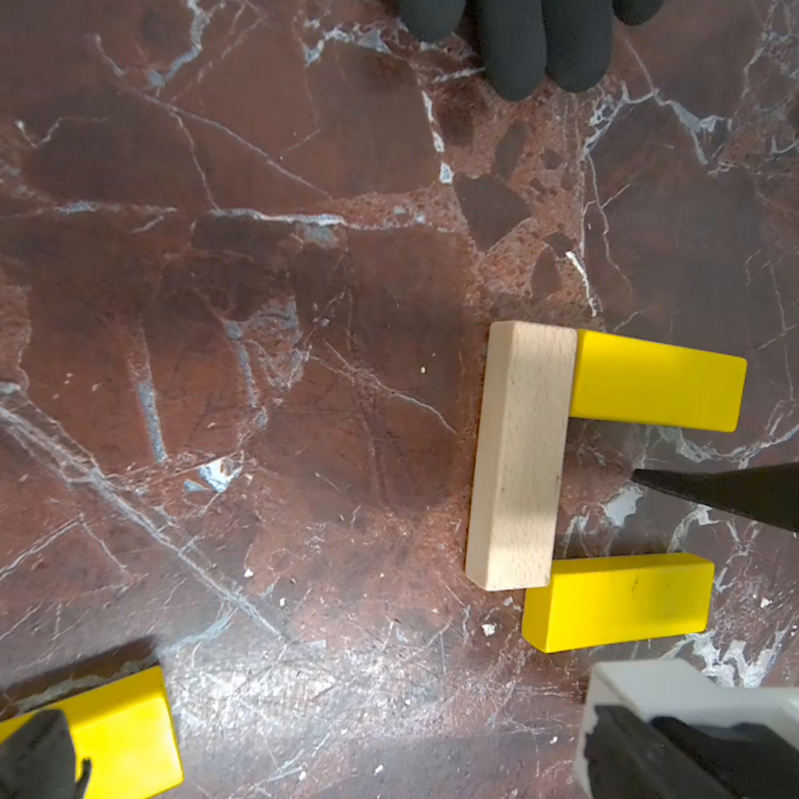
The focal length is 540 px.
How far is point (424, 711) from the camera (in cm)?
20.6
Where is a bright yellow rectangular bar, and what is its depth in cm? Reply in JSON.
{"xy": [649, 383], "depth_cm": 20.7}
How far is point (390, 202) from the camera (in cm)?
17.6
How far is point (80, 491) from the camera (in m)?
0.15
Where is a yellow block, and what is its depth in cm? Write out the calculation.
Location: (638, 596)
Endpoints: (615, 557), (621, 642)
Apparent size = √((621 - 615)² + (642 - 557)²) = 85 px
Real size ≈ 3.3 cm
Distance from the camera = focal length · real size / apparent size = 540 · 3.3 / 85 = 21.0 cm
